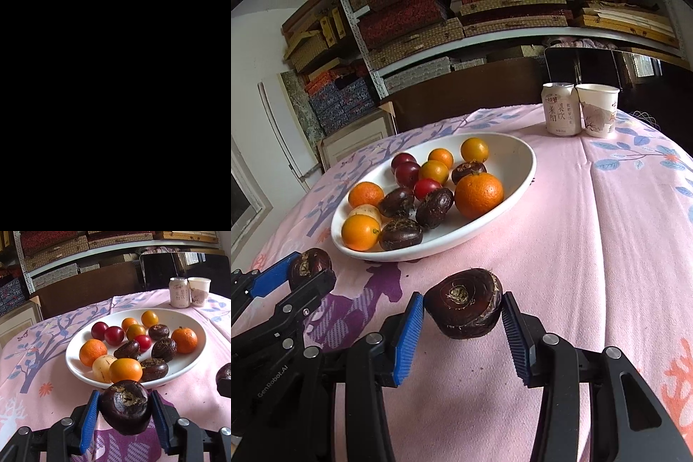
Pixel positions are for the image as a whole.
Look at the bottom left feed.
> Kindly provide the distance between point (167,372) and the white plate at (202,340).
0.082 m
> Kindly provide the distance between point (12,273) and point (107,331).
1.449 m
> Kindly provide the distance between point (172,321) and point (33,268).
1.165 m
